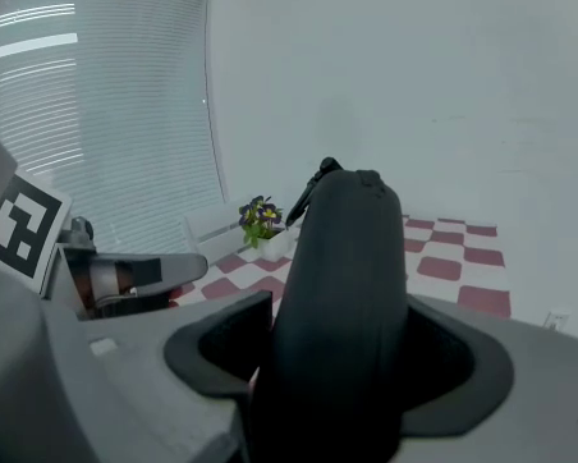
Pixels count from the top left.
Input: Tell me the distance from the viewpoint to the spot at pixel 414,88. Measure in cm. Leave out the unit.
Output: 40.2
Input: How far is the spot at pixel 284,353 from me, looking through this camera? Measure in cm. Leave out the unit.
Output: 7.9
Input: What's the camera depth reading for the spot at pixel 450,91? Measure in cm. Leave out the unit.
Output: 33.0
